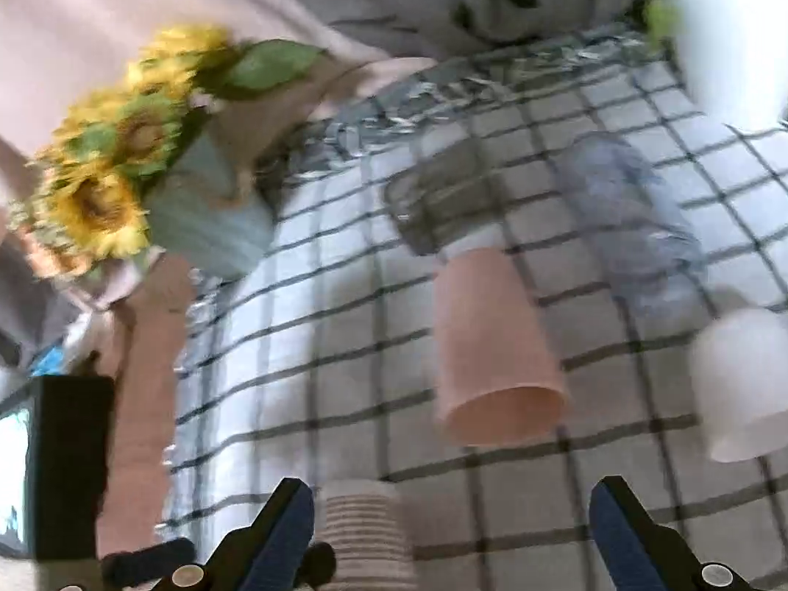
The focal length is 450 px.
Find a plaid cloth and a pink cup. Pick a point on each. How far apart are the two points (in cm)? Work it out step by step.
Plaid cloth: pixel (307, 367), depth ≈ 36.6 cm
Pink cup: pixel (499, 377), depth ≈ 22.0 cm
Gap across the image ≈ 14.4 cm
Depth gap = 36.6 − 22.0 = 14.6 cm
Straight-line distance = √(gap across the image² + depth gap²) = √(14.4² + 14.6²) = 20.5 cm
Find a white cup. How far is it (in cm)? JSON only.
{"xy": [757, 394], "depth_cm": 17.5}
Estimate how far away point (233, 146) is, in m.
0.386
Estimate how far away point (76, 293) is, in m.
0.551
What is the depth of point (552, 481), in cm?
25.5
